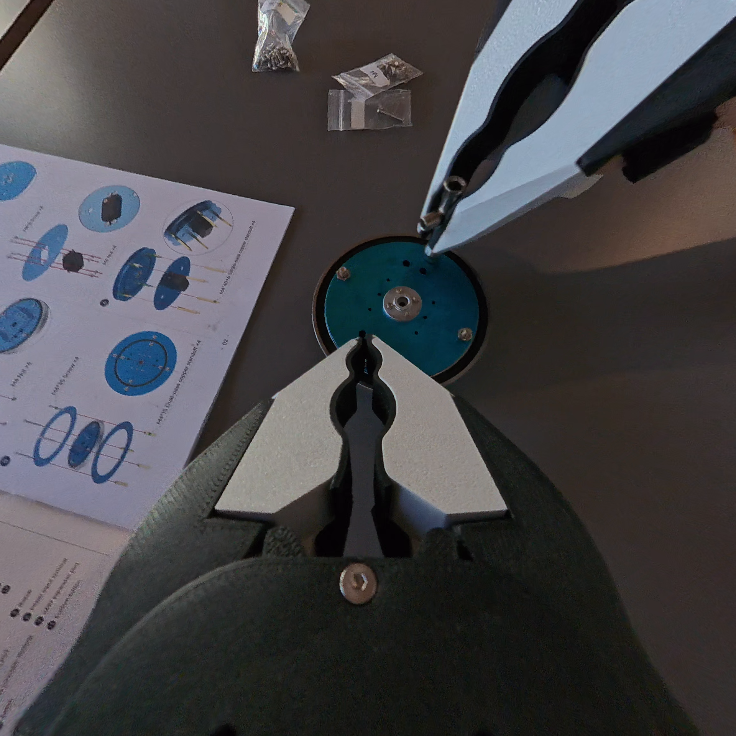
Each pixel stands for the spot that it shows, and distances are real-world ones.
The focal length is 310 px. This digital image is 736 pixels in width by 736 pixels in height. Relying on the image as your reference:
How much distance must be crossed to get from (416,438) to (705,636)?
185mm

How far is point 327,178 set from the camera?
0.726ft

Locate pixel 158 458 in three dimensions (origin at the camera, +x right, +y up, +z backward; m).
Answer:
(-0.110, -0.047, -0.162)

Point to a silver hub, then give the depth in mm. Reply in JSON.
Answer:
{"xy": [402, 304], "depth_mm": 164}

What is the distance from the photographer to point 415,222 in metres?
0.210

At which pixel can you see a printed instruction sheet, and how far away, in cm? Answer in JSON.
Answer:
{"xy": [119, 318], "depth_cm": 18.7}

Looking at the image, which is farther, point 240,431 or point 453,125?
point 453,125

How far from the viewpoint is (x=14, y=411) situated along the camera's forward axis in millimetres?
168

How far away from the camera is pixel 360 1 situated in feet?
0.923

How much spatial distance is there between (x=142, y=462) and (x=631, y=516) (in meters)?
0.252

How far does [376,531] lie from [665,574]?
140mm

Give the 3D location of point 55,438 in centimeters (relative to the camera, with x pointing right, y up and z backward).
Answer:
(-16.6, -3.7, -16.4)

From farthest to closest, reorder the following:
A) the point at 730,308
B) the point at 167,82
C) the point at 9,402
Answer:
the point at 167,82 → the point at 730,308 → the point at 9,402

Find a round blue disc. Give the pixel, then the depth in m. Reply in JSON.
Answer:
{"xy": [422, 346], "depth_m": 0.158}

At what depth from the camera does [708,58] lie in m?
0.080

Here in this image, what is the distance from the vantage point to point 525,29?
0.347 feet

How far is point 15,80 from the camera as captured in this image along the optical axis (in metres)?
0.249

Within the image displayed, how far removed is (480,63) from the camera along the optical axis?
118 millimetres

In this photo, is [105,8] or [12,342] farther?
[105,8]

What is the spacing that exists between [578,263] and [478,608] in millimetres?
221
